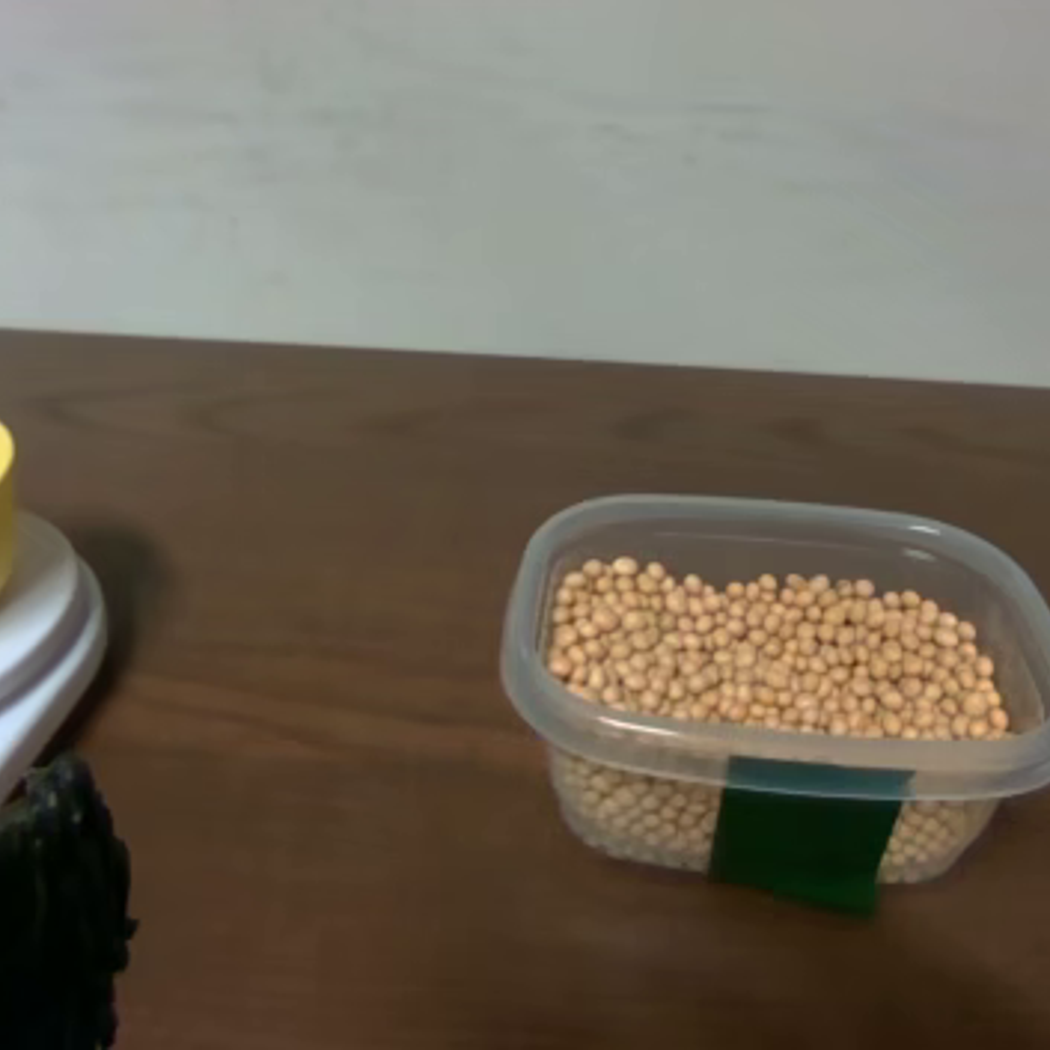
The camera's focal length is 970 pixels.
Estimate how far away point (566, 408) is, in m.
0.561
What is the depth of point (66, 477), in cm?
47.6
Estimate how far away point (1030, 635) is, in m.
0.279
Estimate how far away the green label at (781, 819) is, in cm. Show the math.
True size ≈ 4.9 cm
Edges: (718, 803), (888, 846)
Apparent size = √((888 − 718)² + (846 − 803)²) = 175 px
Depth = focal length × true size ÷ apparent size = 970 × 4.9 ÷ 175 = 27.2 cm
